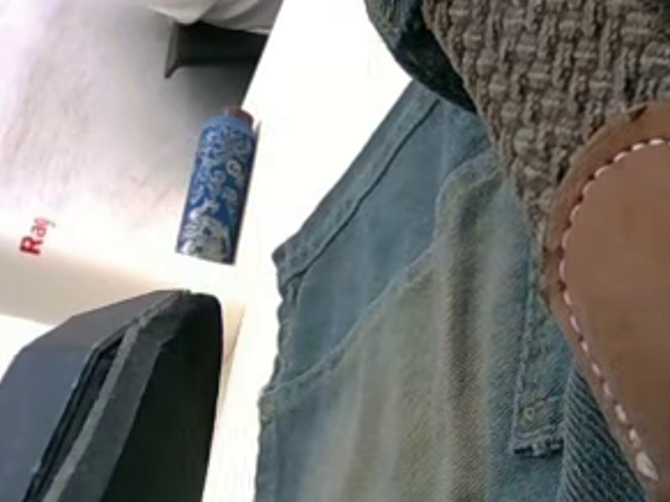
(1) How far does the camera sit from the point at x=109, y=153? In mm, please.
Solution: about 889 mm
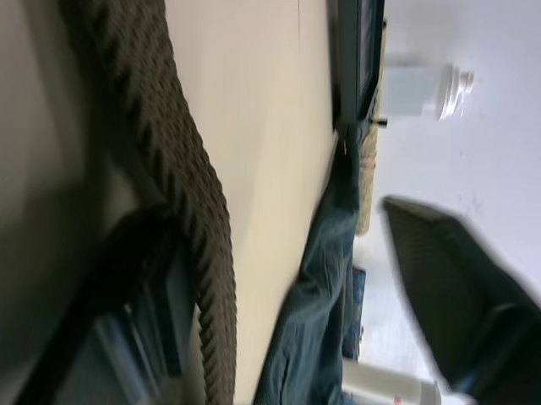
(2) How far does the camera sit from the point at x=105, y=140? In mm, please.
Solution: about 64 mm
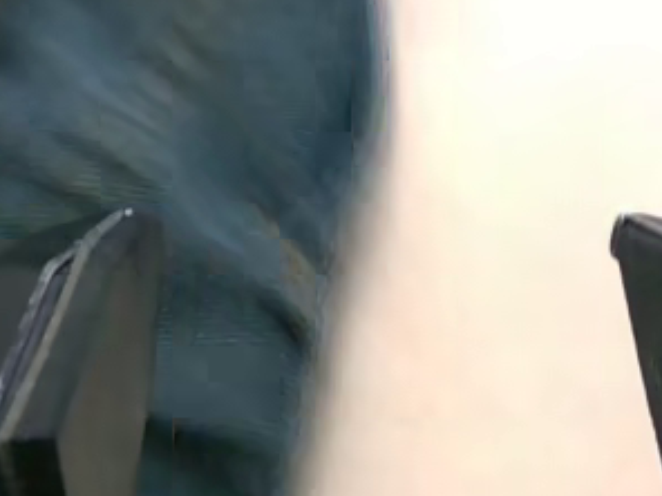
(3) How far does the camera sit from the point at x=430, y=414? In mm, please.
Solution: about 146 mm
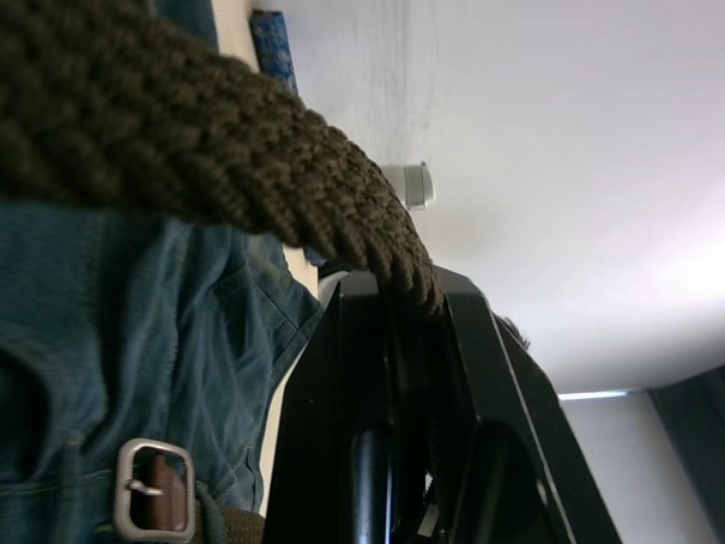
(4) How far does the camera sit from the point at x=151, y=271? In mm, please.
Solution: about 211 mm
